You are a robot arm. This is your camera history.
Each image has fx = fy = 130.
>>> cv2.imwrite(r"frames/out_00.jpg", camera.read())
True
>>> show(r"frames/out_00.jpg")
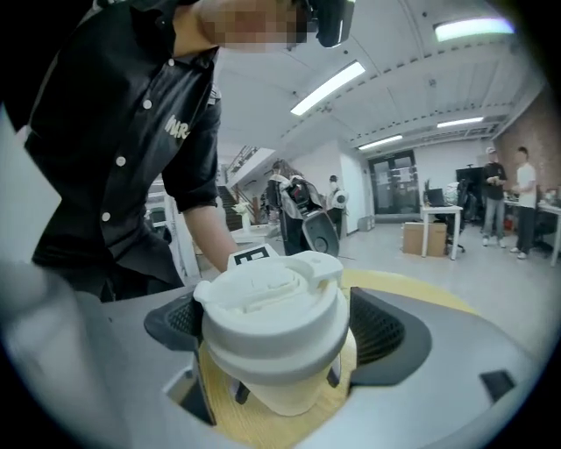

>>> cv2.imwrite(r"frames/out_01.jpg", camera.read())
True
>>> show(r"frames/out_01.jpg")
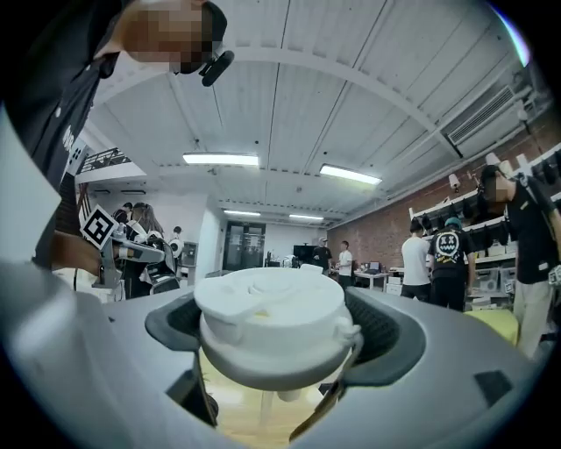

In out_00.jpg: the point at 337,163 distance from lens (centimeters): 344
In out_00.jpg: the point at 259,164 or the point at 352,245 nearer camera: point at 352,245
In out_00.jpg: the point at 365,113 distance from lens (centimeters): 214
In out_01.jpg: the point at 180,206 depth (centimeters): 349
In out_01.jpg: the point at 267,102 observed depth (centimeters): 130
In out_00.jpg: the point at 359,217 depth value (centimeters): 414
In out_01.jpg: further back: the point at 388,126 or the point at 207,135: point at 207,135
